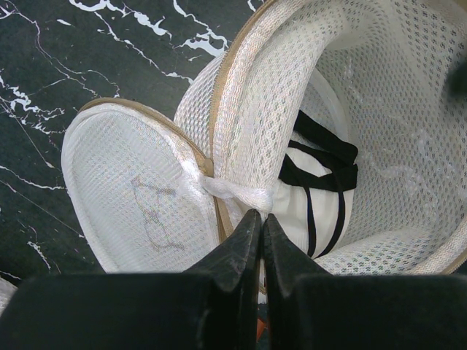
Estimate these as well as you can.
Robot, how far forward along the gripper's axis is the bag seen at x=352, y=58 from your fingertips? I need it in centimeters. 12.1
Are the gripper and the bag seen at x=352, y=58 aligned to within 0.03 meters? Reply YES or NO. NO
